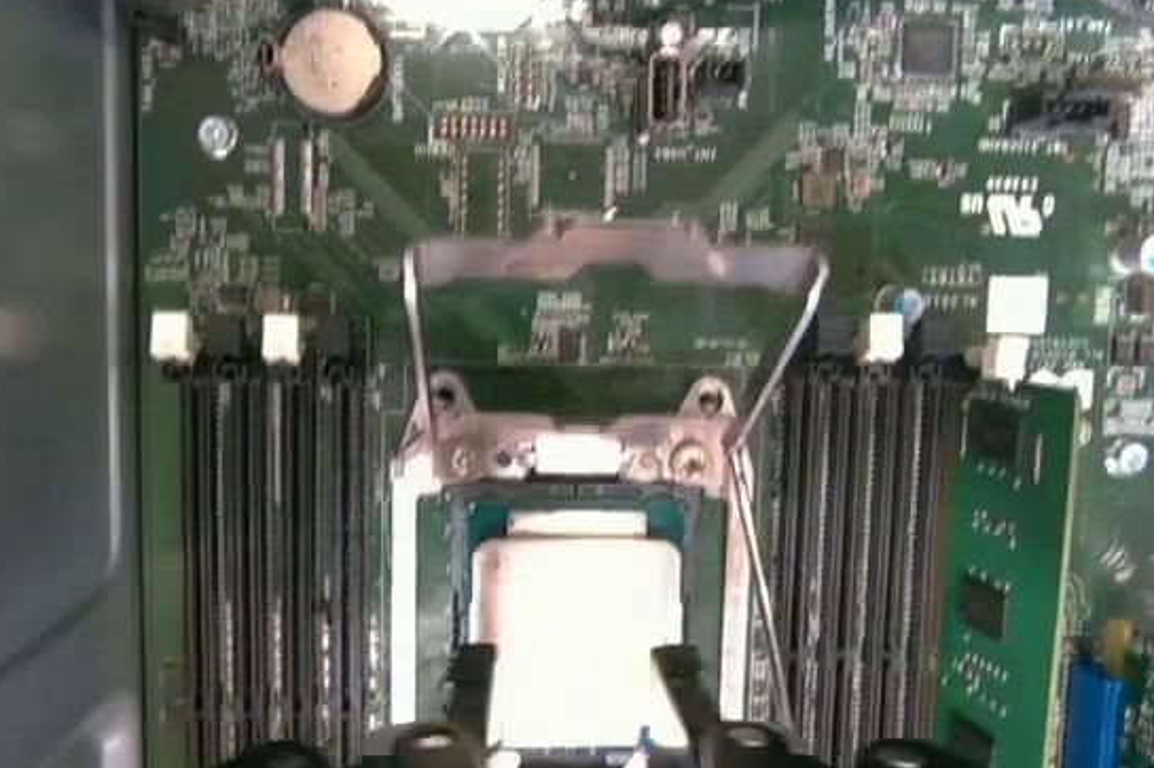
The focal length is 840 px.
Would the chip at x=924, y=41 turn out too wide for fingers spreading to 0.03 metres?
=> No.
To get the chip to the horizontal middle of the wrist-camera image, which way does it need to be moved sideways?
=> Left.
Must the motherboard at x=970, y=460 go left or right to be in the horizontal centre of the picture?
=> Left.
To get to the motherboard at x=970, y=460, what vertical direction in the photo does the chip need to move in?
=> Down.
